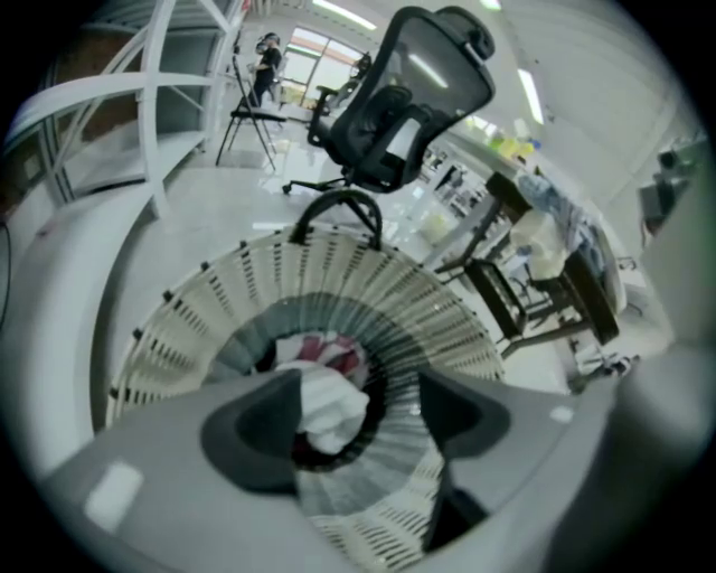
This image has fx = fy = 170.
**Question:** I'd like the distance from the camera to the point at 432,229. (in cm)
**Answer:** 142.5

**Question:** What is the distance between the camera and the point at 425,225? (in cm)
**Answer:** 146.4

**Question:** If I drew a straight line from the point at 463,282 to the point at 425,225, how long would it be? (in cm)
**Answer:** 62.9

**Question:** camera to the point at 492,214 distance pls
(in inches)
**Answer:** 18.4

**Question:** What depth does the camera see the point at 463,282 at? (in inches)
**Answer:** 47.9

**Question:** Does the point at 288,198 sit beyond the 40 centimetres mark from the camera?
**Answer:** yes

